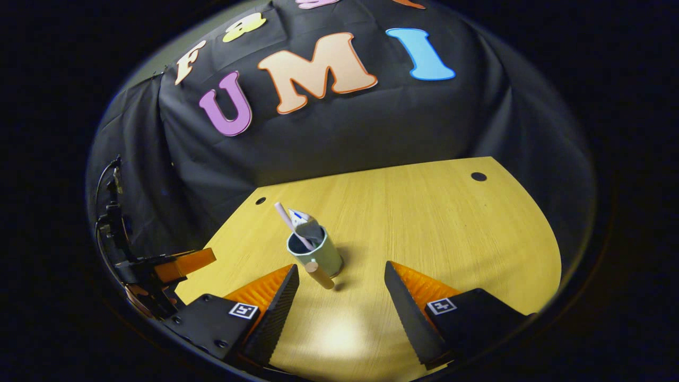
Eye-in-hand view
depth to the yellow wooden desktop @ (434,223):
13.5 inches
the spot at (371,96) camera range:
17.9 inches
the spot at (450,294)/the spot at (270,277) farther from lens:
the spot at (270,277)
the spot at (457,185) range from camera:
16.3 inches
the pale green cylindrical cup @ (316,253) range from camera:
10.1 inches
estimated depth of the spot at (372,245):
13.9 inches
